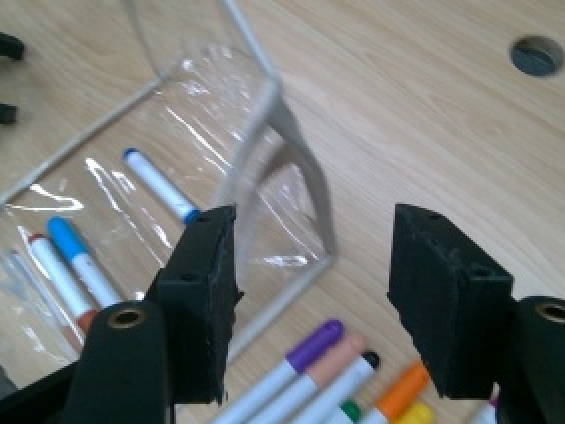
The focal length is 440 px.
The depth of pixel (34, 223) is 37.6cm.
The distance between the camera and pixel (358, 329) comes out to 32.8cm.
Of pixel (270, 5) and pixel (396, 385), the one in front from the camera's view is pixel (396, 385).
The scene depth at pixel (426, 289) is 8.6cm.
In this image, the depth of pixel (202, 291) is roughly 7.1cm.
Relative to the camera, pixel (80, 39) sits at a depth of 45.2cm.
Going straight from pixel (426, 289) to pixel (270, 5) covers 43.7cm.
